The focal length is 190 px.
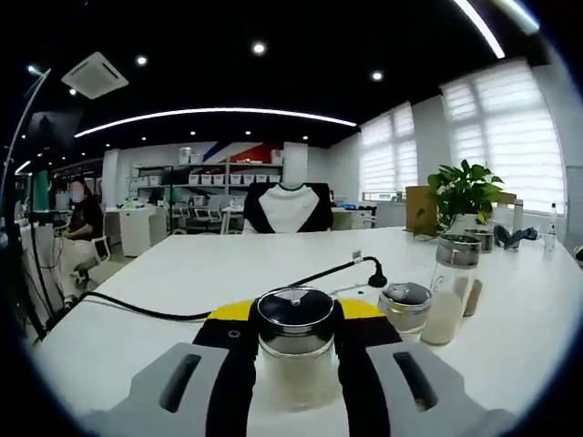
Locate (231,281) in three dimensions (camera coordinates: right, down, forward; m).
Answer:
(-0.125, 0.123, 0.335)

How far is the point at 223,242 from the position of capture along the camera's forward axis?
2.143 ft

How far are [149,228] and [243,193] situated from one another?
251.9 cm

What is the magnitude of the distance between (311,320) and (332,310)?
0.047ft

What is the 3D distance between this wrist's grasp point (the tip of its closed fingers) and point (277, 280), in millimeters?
246

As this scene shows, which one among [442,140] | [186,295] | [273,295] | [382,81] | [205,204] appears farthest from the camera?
[205,204]

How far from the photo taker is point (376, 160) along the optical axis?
3494 mm

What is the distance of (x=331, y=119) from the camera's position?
350.9 centimetres

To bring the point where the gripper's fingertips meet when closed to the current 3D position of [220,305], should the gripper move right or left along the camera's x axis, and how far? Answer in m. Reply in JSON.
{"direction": "left", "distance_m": 0.111}

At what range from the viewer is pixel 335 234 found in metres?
0.89

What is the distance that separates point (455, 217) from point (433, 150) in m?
2.21

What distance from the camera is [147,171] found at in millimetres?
3788

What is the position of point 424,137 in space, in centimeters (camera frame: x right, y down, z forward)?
(190.8, -120.6, 226.2)

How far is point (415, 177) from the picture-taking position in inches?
100.84

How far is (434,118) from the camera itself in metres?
2.01

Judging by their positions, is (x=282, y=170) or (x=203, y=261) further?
(x=282, y=170)

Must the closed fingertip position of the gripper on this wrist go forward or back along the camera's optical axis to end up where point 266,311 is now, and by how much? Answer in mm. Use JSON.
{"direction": "back", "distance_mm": 30}

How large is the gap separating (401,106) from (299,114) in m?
1.95

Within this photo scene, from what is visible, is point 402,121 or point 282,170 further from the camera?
point 282,170

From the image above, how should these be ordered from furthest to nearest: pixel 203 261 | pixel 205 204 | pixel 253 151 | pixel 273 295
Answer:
pixel 253 151, pixel 205 204, pixel 203 261, pixel 273 295

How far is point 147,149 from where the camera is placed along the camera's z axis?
3854 mm

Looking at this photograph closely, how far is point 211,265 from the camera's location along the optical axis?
0.41 m

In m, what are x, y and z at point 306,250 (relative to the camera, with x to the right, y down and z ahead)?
(0.027, 0.106, 0.594)

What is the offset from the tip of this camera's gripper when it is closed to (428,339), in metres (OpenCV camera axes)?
(0.149, 0.087, 0.020)

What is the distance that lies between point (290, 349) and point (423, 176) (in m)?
3.04

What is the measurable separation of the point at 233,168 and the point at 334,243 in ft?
14.78

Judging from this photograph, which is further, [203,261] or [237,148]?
[237,148]
